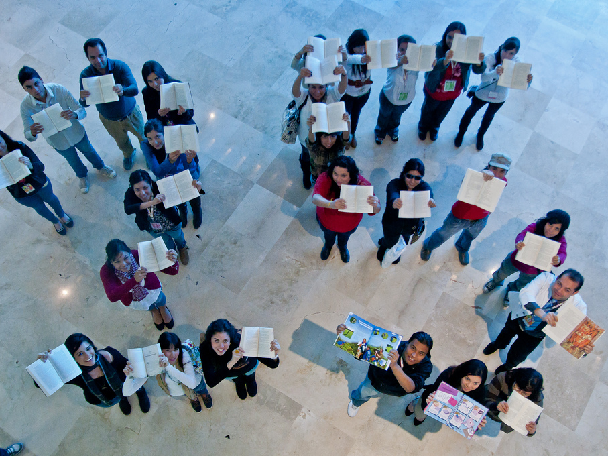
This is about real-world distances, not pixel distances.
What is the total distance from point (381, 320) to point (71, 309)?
11.3ft

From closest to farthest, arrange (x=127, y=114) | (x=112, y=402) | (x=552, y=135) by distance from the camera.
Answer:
(x=112, y=402), (x=127, y=114), (x=552, y=135)

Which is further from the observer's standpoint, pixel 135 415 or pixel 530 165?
pixel 530 165

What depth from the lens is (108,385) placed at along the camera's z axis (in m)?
3.64

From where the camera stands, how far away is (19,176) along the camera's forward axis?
4057 millimetres

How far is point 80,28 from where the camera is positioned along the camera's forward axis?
632cm

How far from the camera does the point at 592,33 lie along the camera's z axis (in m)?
6.46

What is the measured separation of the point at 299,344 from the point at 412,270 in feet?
5.12

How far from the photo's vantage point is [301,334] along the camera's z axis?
15.1ft

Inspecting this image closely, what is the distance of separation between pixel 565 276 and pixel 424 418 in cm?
184

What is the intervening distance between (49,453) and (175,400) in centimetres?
127

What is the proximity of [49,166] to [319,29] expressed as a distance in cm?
428

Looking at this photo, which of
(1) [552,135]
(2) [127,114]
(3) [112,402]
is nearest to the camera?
(3) [112,402]

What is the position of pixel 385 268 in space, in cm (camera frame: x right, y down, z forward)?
(94, 47, 494)

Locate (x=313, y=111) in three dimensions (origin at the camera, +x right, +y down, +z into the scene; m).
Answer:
(0.09, -1.15, 4.18)

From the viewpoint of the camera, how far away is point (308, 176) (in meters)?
5.20

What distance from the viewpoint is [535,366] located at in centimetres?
451

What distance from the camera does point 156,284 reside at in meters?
4.00

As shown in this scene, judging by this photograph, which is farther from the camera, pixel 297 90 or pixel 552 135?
pixel 552 135

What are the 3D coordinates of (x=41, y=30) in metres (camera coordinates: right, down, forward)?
(-3.94, -2.96, 6.30)

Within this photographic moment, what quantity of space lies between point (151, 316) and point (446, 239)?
333 centimetres

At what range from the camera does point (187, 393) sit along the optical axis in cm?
381

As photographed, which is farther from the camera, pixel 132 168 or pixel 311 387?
pixel 132 168
